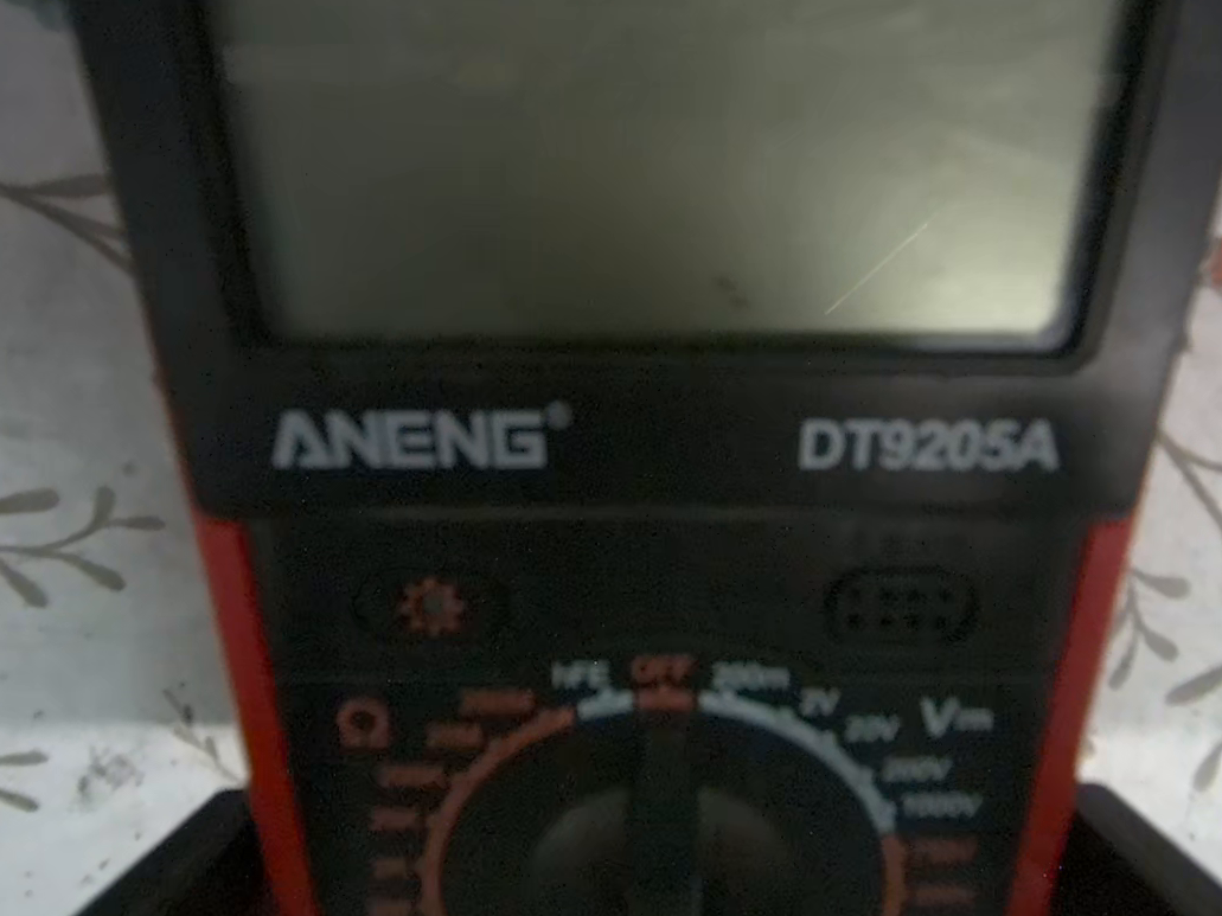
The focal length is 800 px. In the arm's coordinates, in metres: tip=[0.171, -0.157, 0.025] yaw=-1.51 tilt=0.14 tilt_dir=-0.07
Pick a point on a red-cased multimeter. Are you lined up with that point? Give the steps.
Red-cased multimeter: pixel (664, 37)
Spot straight below the gripper: (651, 825)
Error right in the image: about 0.002 m
Error up in the image: about 0.081 m
Image right, in the arm's axes = (cos(yaw), sin(yaw)) = (cos(-1.51), sin(-1.51)) = (0.061, -0.998)
Image up, in the arm's axes = (-sin(yaw), cos(yaw)) = (0.998, 0.061)
Move = error right * image right + error up * image up = 0.002 * (0.061, -0.998) + 0.081 * (0.998, 0.061) = (0.081, 0.003) m
Goal = tip + move = (0.171, -0.157) + (0.081, 0.003) = (0.252, -0.154) m
Distance to move = sqrt(0.081^2 + 0.003^2) = 0.081 m
Lined up (within 0.02 m)? 0.081 >= 0.02, so no
